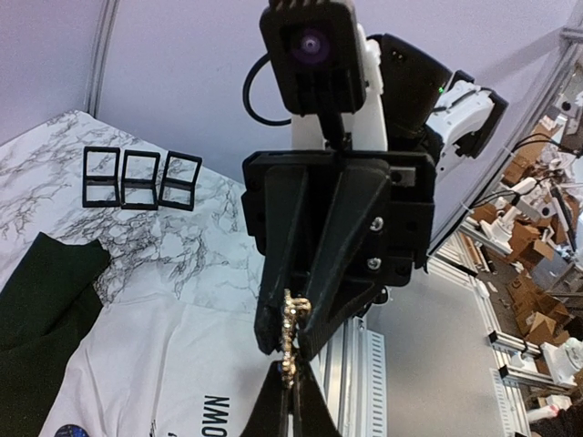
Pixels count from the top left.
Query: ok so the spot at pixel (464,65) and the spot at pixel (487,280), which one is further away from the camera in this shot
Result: The spot at pixel (487,280).
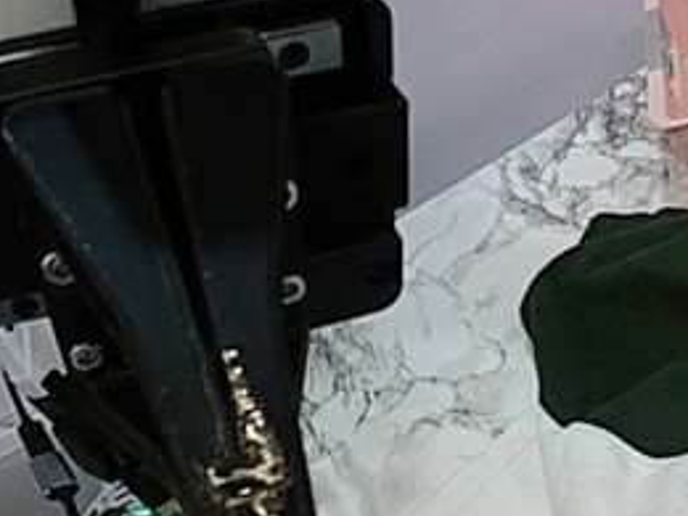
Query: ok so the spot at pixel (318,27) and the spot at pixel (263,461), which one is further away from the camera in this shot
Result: The spot at pixel (318,27).
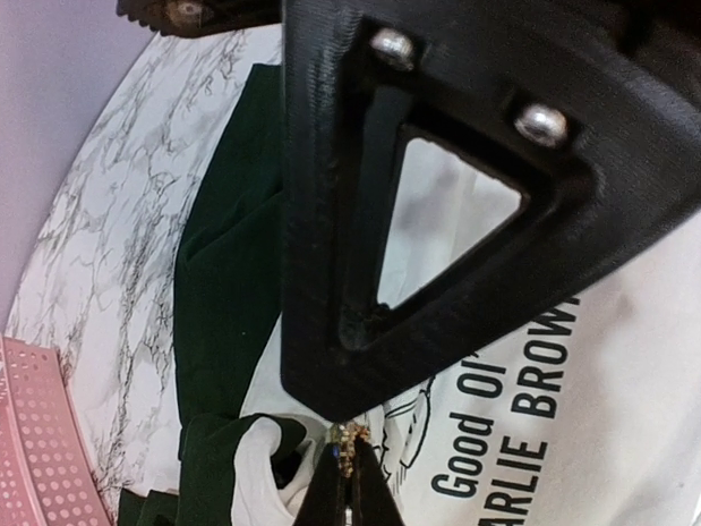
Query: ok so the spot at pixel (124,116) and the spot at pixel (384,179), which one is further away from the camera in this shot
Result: The spot at pixel (124,116).
